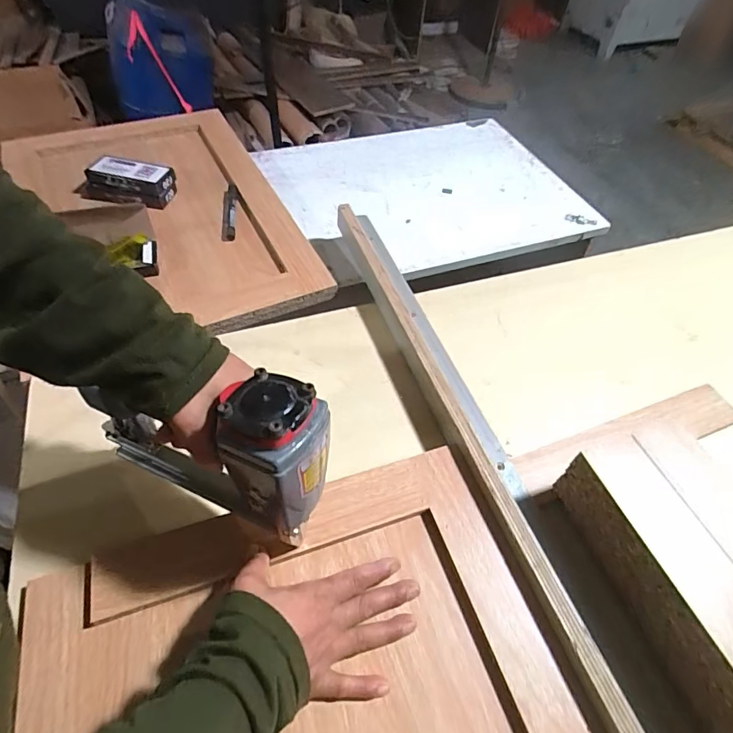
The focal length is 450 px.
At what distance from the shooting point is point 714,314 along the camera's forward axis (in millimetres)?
628

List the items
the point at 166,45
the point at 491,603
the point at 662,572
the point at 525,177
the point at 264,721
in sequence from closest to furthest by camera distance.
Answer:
the point at 264,721
the point at 662,572
the point at 491,603
the point at 525,177
the point at 166,45

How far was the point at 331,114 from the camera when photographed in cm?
196.5

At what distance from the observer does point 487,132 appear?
96.0cm

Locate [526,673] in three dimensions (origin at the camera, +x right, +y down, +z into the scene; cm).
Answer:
(12.2, 23.5, 34.1)

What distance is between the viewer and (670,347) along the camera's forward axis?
0.57 meters

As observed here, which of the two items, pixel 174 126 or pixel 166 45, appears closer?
pixel 174 126

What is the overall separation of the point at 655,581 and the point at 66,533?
0.50 metres

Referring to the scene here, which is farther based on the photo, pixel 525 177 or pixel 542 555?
pixel 525 177

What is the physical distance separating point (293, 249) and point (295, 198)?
0.16 meters

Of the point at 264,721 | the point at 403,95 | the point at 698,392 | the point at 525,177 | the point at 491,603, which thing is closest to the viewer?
the point at 264,721

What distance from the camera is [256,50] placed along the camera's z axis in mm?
2184

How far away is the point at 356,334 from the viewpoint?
1.867ft

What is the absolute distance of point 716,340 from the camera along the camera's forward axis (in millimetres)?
596

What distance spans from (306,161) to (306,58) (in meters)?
1.73

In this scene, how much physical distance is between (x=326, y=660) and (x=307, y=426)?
0.631ft

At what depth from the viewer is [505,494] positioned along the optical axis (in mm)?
404

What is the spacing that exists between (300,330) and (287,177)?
0.40m

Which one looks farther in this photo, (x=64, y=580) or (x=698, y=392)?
(x=698, y=392)

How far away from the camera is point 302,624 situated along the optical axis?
1.059ft

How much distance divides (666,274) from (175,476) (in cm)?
70.6

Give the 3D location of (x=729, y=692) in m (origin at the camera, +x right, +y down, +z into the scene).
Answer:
(0.242, 0.217, 0.297)

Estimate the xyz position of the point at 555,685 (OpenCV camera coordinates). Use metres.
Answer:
(0.142, 0.241, 0.336)
